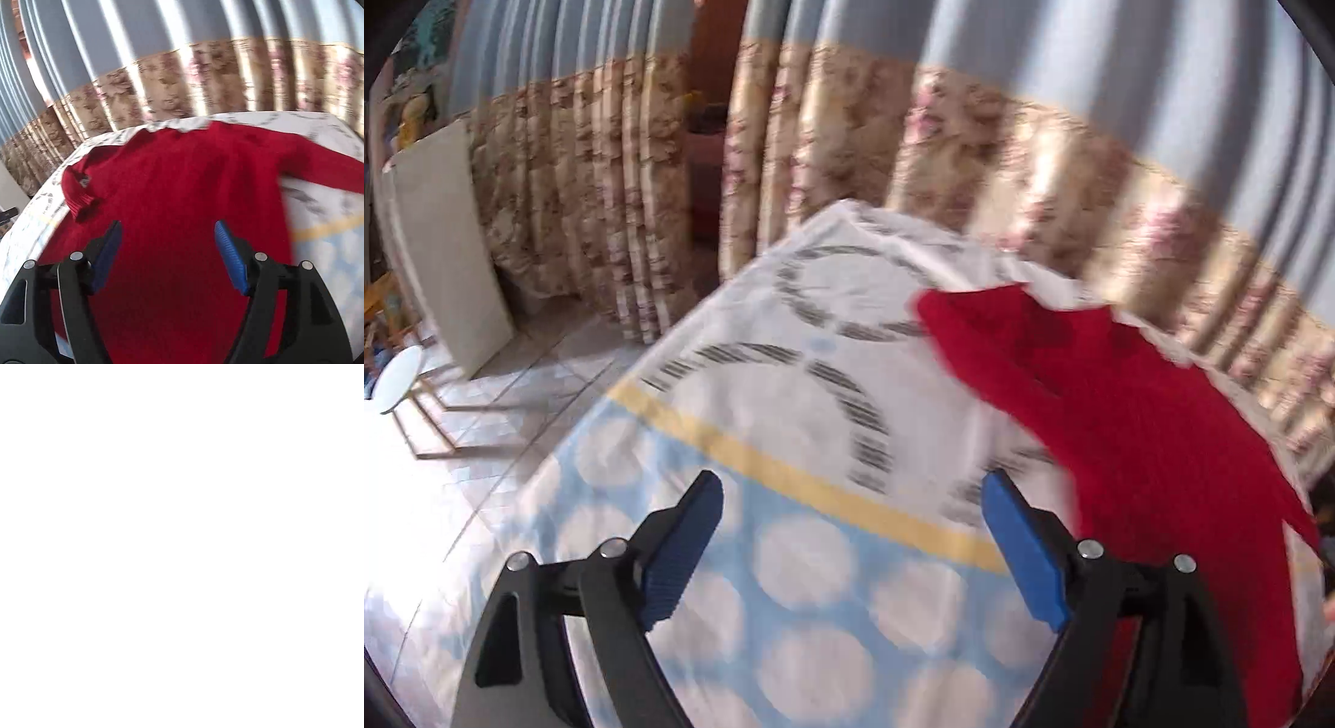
1. Give the depth of the red knitted sweater at (195, 201) relative to the camera.
around 253 millimeters
2. Estimate the real-world distance between the red knitted sweater at (195, 201) and the point at (141, 94).
around 568 millimeters
3. Which is closer to the camera if you compare the point at (279, 76) and the point at (71, 158)?
the point at (279, 76)
4. quick q: the point at (250, 113) under 300 millimeters from the cam? Reply YES or NO.
NO
5. The point at (183, 46) vs the point at (269, 102), which is nearer the lens?
the point at (183, 46)
6. Measure how far the point at (250, 113) and the point at (71, 158) are from each other.
around 667 millimeters
7. 300 millimeters — is the point at (109, 141) closer than that to the camera? Reply YES or NO.
NO
